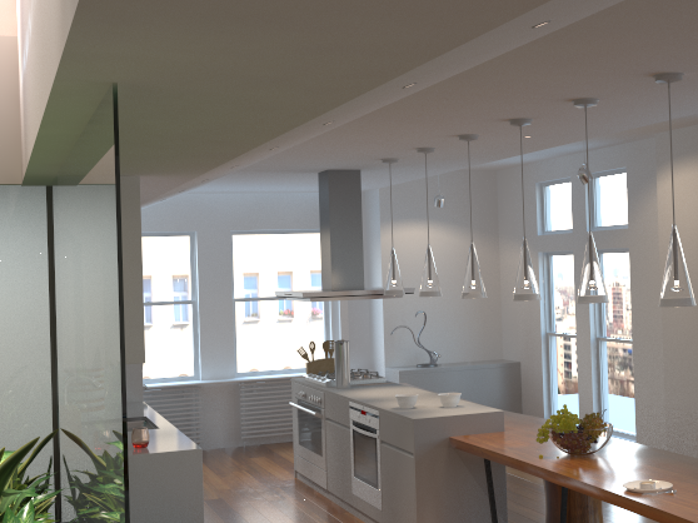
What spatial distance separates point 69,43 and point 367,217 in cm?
906

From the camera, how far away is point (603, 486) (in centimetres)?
503

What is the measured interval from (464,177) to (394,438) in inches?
196

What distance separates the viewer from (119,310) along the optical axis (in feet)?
9.99

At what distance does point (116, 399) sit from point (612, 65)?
239cm

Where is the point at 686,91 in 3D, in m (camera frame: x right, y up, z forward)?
(1.59, 0.80, 5.11)

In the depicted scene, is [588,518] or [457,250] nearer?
[588,518]

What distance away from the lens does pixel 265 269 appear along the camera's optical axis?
11.5m

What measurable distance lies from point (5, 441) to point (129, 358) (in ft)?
3.30

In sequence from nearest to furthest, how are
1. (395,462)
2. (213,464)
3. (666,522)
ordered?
(666,522)
(395,462)
(213,464)

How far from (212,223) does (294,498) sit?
11.7 ft

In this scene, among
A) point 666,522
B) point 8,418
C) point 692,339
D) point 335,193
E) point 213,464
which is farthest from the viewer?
point 213,464

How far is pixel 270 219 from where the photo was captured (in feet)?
37.4

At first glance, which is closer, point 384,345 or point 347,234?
point 347,234

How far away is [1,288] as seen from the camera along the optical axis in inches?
252

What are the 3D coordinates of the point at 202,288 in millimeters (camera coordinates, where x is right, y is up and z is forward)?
(-1441, -264, 11177)

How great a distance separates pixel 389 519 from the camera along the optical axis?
23.3 feet

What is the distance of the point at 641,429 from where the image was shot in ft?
29.5

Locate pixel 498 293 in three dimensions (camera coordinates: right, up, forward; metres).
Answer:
(1.56, -0.33, 11.53)

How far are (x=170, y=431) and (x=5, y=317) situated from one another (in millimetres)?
1157

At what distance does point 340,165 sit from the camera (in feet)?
27.9

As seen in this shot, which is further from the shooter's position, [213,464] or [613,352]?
[213,464]

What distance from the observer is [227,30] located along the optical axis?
2.42 metres
